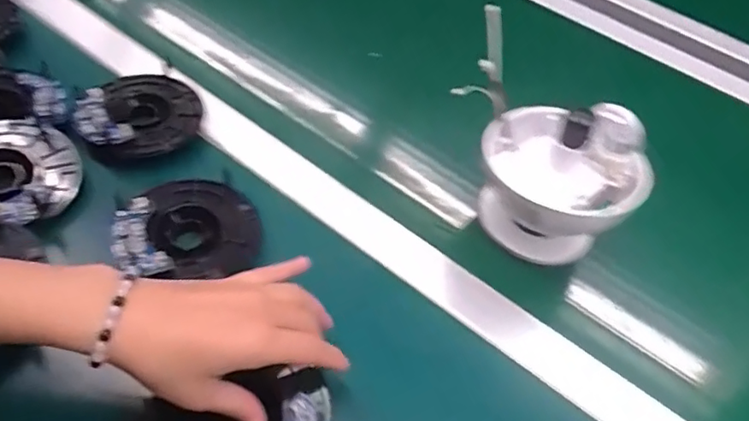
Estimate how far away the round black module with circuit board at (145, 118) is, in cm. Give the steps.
Endpoints: (73, 127), (202, 104)
Real size ~ 11.1 cm
Apparent size = sqrt((202 - 73)**2 + (127 - 104)**2) = 131 px
Focal length ~ 580 px
Depth = focal length * real size / apparent size = 580 * 11.1 / 131 = 49.1 cm
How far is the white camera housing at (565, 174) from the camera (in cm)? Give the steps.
Endpoints: (481, 188), (652, 188)
Real size ~ 13.5 cm
Apparent size = 652 - 481 = 171 px
Depth = focal length * real size / apparent size = 580 * 13.5 / 171 = 45.8 cm
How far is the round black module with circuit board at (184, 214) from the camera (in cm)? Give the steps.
Endpoints: (110, 230), (261, 231)
Real size ~ 11.0 cm
Apparent size = sqrt((261 - 110)**2 + (231 - 230)**2) = 151 px
Depth = focal length * real size / apparent size = 580 * 11.0 / 151 = 42.3 cm
